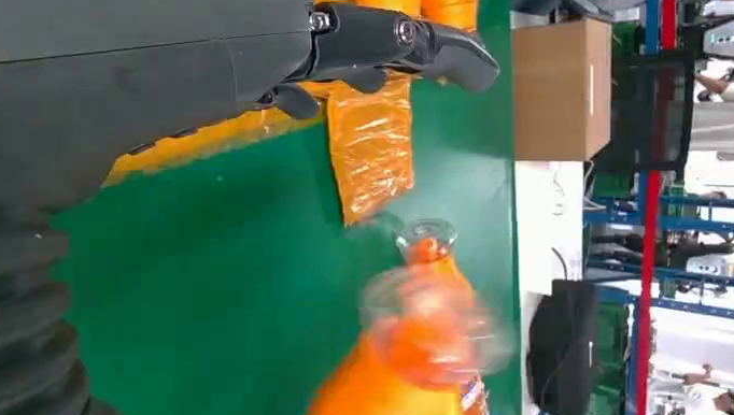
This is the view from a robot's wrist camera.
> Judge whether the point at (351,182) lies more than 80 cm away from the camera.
nope
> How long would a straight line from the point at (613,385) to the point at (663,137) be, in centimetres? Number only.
147.4
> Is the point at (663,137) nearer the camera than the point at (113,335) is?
nope
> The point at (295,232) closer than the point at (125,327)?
nope
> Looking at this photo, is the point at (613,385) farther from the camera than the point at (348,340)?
yep
